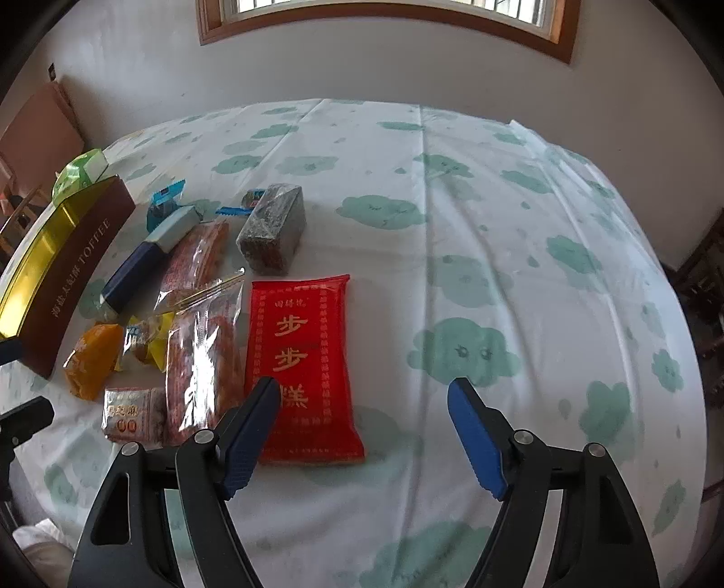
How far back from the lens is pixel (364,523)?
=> 4.0 in
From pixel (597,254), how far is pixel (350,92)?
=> 42.9 in
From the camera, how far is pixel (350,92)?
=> 34.6 in
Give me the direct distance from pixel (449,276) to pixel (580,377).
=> 4.6 in
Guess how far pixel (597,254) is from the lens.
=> 8.1 in
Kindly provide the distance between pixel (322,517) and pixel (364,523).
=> 0.8 in
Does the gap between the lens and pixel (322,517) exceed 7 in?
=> no
